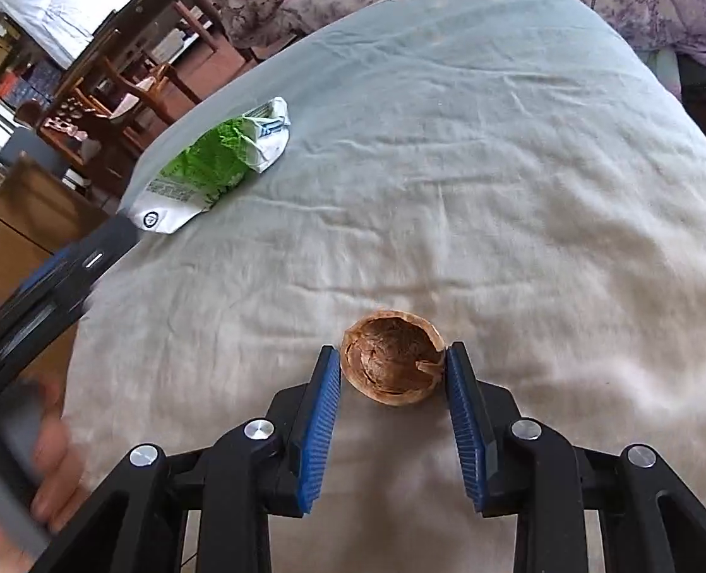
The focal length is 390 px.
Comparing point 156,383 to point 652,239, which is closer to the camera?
point 652,239

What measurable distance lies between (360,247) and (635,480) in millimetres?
135

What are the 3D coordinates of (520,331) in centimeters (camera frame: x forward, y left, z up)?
(11.5, -5.3, -1.5)

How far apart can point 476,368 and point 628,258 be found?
0.203ft

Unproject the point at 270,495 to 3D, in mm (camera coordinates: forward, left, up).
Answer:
(69, 17, -42)

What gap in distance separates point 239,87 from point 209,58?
2.628 meters

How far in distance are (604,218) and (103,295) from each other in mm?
373

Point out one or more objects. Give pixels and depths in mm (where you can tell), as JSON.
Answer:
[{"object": "wrapper", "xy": [210, 167], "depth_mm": 222}, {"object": "pale cloth", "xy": [520, 183], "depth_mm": 135}, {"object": "wooden cabinet", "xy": [8, 227]}]

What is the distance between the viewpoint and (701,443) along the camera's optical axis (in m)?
0.068

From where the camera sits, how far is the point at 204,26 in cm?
239.5

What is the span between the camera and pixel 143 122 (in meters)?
2.337

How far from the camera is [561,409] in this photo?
0.320ft

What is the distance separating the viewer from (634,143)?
0.373 ft

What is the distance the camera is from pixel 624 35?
1.057 feet

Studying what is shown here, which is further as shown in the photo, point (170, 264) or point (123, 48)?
point (123, 48)

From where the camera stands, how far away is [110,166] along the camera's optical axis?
64.50 inches

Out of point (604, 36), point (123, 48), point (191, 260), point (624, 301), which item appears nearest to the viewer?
point (624, 301)

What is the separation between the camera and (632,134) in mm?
116
